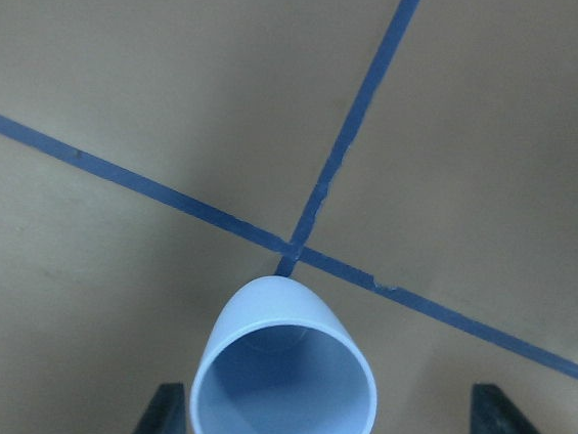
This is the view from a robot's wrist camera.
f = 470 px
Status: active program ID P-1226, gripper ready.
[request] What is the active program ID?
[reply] The active program ID is P-1226.
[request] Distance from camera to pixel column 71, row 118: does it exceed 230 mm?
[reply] yes
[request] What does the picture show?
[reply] A light blue cup lies on a grey surface marked with crossing blue lines, with dark gripper tips at the bottom edge.
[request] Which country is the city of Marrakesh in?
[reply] Morocco
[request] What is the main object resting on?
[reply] A grey surface with blue lines
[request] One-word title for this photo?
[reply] Cup
